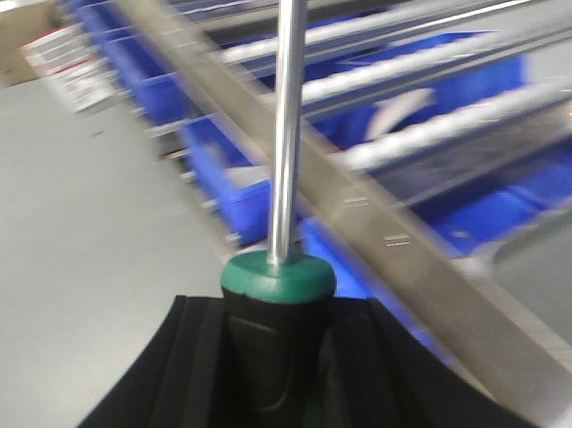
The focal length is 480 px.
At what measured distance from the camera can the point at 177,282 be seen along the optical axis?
146.1cm

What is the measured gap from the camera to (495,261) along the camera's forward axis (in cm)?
37.4

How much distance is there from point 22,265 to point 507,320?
1632 millimetres

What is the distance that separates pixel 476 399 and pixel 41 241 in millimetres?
1796

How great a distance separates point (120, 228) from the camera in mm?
1654

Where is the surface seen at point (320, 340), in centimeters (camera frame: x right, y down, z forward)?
(0.8, 2.8, 10.9)

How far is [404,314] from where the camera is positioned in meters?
0.37

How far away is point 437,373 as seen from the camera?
0.09m

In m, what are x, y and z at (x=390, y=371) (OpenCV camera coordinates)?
(0.020, 0.029, 0.091)

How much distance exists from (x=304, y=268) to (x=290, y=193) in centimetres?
1.8

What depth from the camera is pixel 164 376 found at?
0.288 ft

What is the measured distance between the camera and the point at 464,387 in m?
0.09

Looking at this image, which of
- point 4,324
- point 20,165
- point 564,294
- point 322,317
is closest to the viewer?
point 322,317

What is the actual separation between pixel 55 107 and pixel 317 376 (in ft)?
8.24

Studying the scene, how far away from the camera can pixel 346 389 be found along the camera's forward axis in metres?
0.09

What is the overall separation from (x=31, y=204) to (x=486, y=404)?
1980 mm

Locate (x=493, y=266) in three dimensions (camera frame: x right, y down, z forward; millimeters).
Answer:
(156, 40, 369)

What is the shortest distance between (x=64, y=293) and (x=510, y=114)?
1361mm

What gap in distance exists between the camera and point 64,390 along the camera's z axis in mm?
1248

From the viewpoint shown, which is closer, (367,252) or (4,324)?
(367,252)

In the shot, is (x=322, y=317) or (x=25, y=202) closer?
(x=322, y=317)

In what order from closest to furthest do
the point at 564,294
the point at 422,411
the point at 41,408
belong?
the point at 422,411
the point at 564,294
the point at 41,408
